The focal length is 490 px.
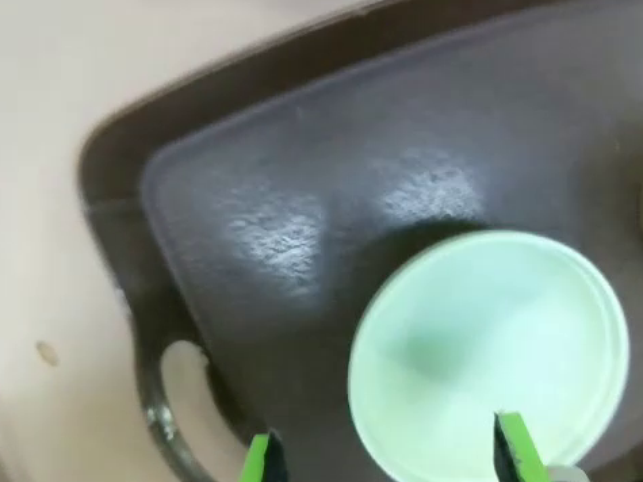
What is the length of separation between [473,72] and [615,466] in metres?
0.251

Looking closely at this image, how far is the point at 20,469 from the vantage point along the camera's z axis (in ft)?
0.723

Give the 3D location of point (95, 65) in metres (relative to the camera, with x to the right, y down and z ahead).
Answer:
(-0.102, -0.079, 0.196)

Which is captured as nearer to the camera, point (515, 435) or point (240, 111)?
point (515, 435)

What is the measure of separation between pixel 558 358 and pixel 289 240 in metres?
0.127

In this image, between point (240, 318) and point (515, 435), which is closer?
point (515, 435)

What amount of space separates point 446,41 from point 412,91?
0.030 meters

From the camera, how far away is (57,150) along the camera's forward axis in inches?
7.86

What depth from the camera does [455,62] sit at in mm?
209

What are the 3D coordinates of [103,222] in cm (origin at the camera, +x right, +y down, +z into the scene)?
(-9.6, -0.9, 20.2)

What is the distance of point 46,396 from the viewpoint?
216mm

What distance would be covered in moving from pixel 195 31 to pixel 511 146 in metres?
0.153

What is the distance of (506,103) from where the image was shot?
21.3 centimetres

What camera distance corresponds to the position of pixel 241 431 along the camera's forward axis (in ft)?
0.745

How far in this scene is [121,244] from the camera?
20.5cm

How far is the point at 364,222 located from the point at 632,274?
151 millimetres

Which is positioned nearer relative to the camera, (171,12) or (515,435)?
(515,435)

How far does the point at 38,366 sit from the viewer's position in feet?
0.700

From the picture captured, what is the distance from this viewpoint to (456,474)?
0.622ft

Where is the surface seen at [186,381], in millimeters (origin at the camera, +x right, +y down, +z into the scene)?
(-65, 66, 221)

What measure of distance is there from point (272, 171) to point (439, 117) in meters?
0.078
